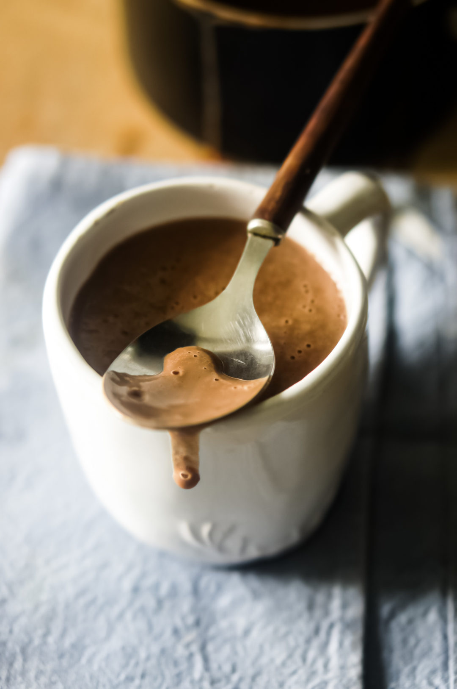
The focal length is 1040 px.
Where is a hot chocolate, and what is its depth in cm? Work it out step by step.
Position in the image: (191, 284)
Edges: (71, 311), (344, 309)
Span in the image = sqrt((344 - 71)**2 + (311 - 309)**2) = 273 px
Actual span ~ 7.5 cm
Depth = focal length * actual span / span in the image = 1040 * 7.5 / 273 = 28.6 cm
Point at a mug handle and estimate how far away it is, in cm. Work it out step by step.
Position in the image: (353, 213)
Edges: (340, 176), (371, 281)
Span in the image = sqrt((371 - 340)**2 + (281 - 176)**2) = 109 px
Actual span ~ 3.2 cm
Depth = focal length * actual span / span in the image = 1040 * 3.2 / 109 = 30.5 cm
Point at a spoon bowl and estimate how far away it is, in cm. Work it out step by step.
Position in the image: (206, 333)
Edges: (111, 402), (274, 244)
Span in the image = sqrt((274 - 111)**2 + (402 - 244)**2) = 227 px
Actual span ~ 5.7 cm
Depth = focal length * actual span / span in the image = 1040 * 5.7 / 227 = 26.1 cm
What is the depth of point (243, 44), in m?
0.366
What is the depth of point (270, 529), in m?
0.286
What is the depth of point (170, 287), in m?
0.289
